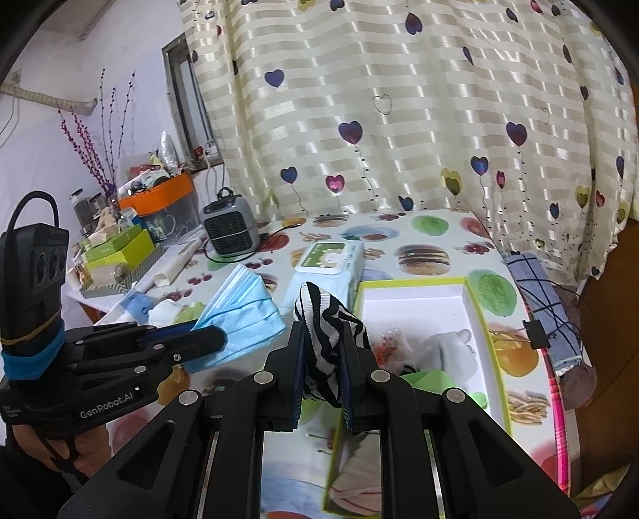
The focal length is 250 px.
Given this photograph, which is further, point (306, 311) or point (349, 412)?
point (306, 311)

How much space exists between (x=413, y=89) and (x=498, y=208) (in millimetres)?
372

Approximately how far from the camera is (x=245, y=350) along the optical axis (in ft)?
0.53

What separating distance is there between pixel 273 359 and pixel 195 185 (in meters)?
0.87

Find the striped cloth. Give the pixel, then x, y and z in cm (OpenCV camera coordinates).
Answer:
(328, 319), at (0.5, 2.5, 11.5)

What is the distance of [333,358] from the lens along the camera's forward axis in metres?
0.11

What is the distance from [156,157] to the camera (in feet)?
2.23

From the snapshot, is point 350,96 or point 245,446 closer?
point 245,446

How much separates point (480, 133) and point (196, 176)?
2.859 ft

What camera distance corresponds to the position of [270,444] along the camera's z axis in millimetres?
195

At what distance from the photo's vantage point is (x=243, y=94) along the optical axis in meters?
0.50

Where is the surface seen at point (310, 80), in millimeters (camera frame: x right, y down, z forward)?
(-17, -468, 482)

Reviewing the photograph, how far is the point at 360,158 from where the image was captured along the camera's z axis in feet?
1.94

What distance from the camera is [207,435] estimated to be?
59 mm

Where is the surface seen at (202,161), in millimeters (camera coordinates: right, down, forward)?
(-406, -373, 738)

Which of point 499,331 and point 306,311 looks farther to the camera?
point 499,331

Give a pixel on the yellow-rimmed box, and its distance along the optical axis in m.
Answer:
(475, 315), 0.247 m

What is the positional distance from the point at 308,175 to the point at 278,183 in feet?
0.29

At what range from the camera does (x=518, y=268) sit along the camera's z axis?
1.658 ft
